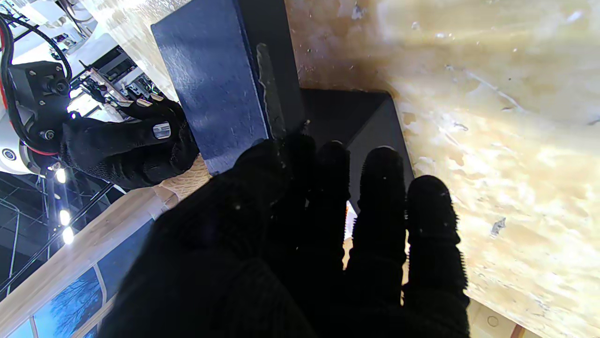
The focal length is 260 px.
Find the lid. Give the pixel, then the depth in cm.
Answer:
(220,89), 14.5 cm

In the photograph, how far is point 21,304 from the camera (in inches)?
32.88

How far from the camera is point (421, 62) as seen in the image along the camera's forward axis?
15.6 centimetres

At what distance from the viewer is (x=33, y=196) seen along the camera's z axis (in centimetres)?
385.9

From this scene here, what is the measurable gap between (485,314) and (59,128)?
600 mm

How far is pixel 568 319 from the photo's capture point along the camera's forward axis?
0.833ft

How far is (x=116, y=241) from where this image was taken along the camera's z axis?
87.4 centimetres

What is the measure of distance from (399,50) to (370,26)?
0.078 ft

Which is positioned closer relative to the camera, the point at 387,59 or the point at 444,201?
the point at 444,201

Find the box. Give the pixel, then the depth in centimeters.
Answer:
(370, 122), 17.8 centimeters

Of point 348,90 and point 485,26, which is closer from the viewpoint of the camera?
point 485,26

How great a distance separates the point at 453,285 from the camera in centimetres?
10.3

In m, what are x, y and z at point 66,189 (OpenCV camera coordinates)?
(-3.746, 0.262, 4.100)

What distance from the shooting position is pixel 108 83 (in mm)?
2921

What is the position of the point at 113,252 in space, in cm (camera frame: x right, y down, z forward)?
(-60.5, 26.1, 83.6)

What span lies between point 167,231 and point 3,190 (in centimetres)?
542.9

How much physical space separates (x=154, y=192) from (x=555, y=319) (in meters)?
1.113

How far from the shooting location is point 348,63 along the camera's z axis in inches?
7.74

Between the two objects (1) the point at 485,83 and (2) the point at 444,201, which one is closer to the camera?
(2) the point at 444,201
